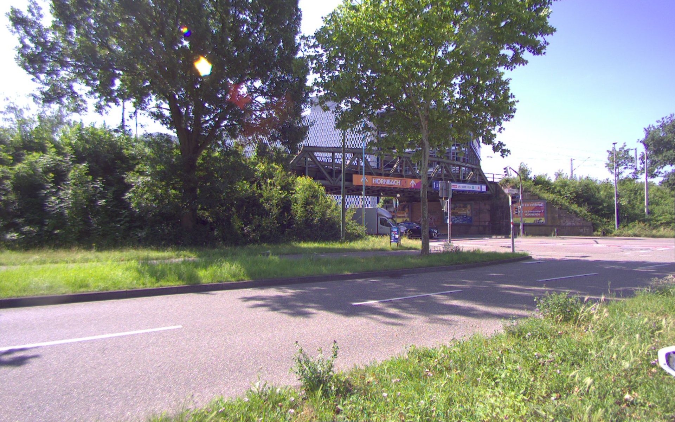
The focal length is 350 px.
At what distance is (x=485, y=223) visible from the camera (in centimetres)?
4467

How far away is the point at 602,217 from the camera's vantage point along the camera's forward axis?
135ft

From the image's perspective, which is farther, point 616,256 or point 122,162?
point 122,162

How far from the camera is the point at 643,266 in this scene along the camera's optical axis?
1183 centimetres

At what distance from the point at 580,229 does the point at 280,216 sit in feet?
119

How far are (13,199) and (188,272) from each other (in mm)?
15527

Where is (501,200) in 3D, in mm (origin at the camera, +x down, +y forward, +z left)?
(-1568, 44031, -20555)

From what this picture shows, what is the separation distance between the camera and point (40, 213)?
17673mm

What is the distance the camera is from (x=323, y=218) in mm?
23198

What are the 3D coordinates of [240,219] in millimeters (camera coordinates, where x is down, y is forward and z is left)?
(371, 21115, 6087)

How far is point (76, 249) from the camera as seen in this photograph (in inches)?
620

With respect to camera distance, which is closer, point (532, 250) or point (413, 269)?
point (413, 269)

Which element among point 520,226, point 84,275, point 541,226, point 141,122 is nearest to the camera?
point 84,275

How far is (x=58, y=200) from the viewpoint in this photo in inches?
739

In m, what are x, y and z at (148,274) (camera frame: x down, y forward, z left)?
(1.40, 8.33, 4.61)

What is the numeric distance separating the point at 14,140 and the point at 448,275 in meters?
24.7

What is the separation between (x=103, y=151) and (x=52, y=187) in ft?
12.4

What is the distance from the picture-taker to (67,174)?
17.9 m

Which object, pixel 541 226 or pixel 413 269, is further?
pixel 541 226

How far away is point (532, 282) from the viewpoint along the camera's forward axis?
861 centimetres

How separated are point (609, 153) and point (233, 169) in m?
52.6

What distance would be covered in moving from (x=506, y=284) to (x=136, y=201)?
1715cm

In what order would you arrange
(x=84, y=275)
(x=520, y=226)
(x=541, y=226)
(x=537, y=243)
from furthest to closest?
(x=541, y=226), (x=520, y=226), (x=537, y=243), (x=84, y=275)
